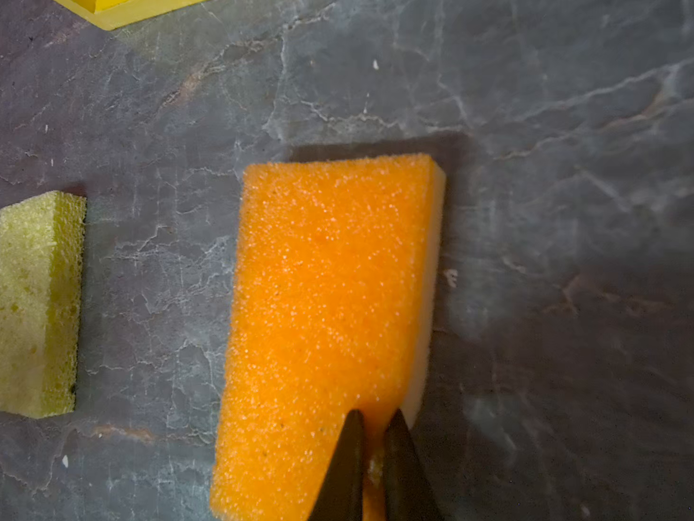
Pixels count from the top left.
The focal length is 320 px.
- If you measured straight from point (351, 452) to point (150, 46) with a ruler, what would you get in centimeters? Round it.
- around 23 centimeters
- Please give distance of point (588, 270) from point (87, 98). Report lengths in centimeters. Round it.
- around 29 centimeters
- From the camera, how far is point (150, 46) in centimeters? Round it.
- around 19 centimeters
